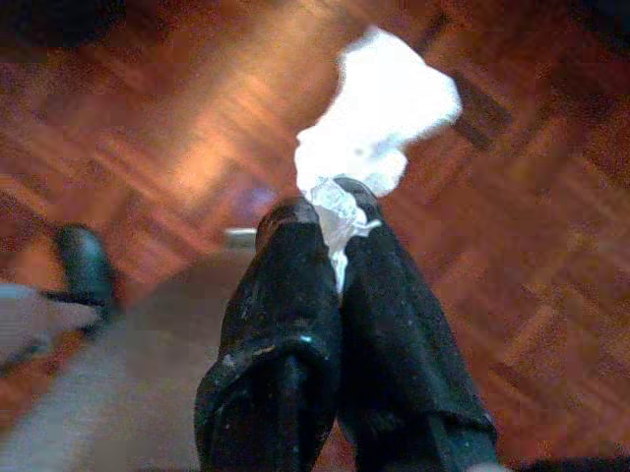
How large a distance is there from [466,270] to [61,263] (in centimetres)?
67.3

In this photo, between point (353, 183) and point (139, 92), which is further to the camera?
point (139, 92)

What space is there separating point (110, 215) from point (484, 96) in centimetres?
64.6

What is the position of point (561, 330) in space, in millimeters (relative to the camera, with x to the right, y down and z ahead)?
(463, 188, 733)

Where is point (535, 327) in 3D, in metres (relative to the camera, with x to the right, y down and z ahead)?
(0.411, 0.181, 0.726)

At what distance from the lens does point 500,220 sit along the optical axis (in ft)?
2.255

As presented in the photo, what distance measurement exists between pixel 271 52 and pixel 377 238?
623 mm

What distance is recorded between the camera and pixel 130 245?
0.647 m

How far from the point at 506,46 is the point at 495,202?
0.259 meters

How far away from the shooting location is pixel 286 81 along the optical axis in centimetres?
62.5

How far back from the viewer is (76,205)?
63.3cm

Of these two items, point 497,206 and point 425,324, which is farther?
point 497,206

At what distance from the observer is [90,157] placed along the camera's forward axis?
0.623 metres

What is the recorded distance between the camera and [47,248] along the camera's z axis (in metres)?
0.641

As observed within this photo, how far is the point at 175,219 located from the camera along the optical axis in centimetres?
64.6

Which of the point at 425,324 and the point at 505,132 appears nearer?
the point at 425,324

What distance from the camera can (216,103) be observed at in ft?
2.047

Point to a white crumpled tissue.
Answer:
(380, 109)
